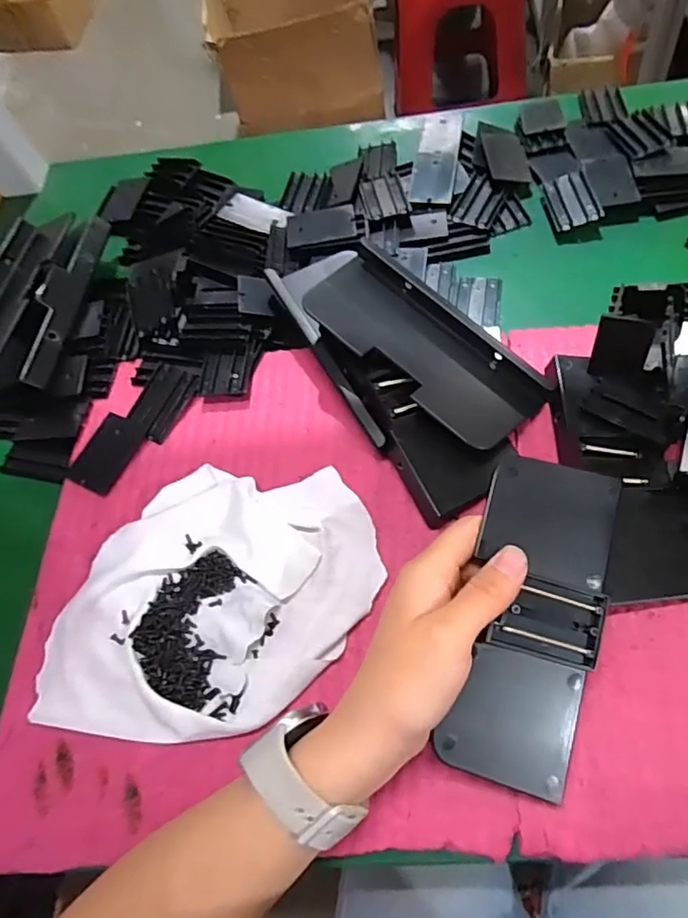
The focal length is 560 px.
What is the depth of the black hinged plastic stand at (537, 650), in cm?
29.1
